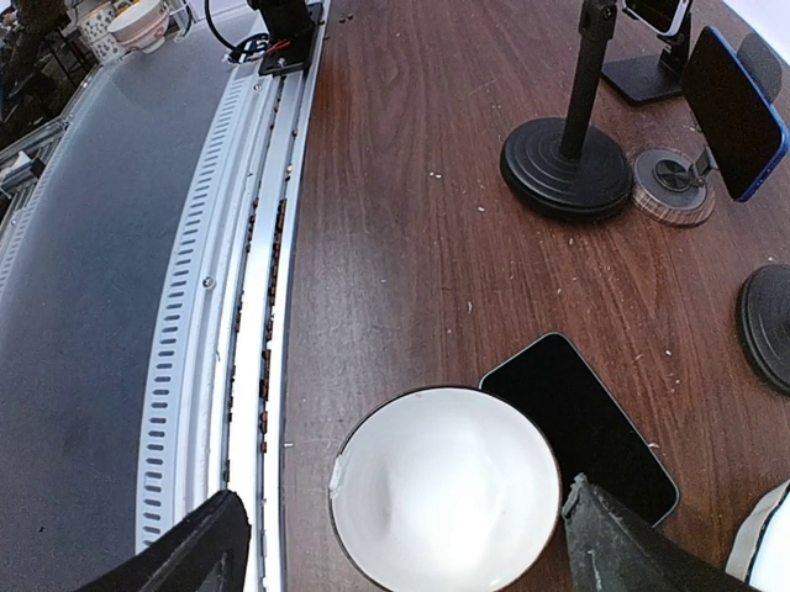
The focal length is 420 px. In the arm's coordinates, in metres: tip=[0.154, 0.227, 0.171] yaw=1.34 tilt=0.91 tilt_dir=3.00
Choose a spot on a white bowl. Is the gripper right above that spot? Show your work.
White bowl: pixel (446, 484)
Going straight down, the gripper lands at: (432, 508)
Gap right in the picture ≈ 0.007 m
Gap up in the picture ≈ 0.012 m
Picture right, in the arm's axes = (cos(yaw), sin(yaw)) = (cos(1.34), sin(1.34)) = (0.229, 0.973)
Picture up, in the arm's axes = (-sin(yaw), cos(yaw)) = (-0.973, 0.229)
Move = gap right × picture right + gap up × picture up = 0.007 × (0.229, 0.973) + 0.012 × (-0.973, 0.229) = (-0.010, 0.010) m
New position = tip + move = (0.154, 0.227) + (-0.010, 0.010) = (0.144, 0.237) m
Distance to move = √((-0.010)² + 0.010²) = 0.014 m
Lined up (within 0.02 m)? 0.014 < 0.02, so yes
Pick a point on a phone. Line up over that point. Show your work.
Phone: pixel (547, 381)
Going straight down, the gripper lands at: (432, 508)
Gap right in the picture ≈ 0.074 m
Gap up in the picture ≈ 0.074 m
Picture right, in the arm's axes = (cos(yaw), sin(yaw)) = (cos(1.34), sin(1.34)) = (0.229, 0.973)
Picture up, in the arm's axes = (-sin(yaw), cos(yaw)) = (-0.973, 0.229)
Move = gap right × picture right + gap up × picture up = 0.074 × (0.229, 0.973) + 0.074 × (-0.973, 0.229) = (-0.055, 0.089) m
New position = tip + move = (0.154, 0.227) + (-0.055, 0.089) = (0.099, 0.316) m
Distance to move = √((-0.055)² + 0.089²) = 0.105 m
Lined up already (within 0.02 m)? 0.105 ≥ 0.02, so no
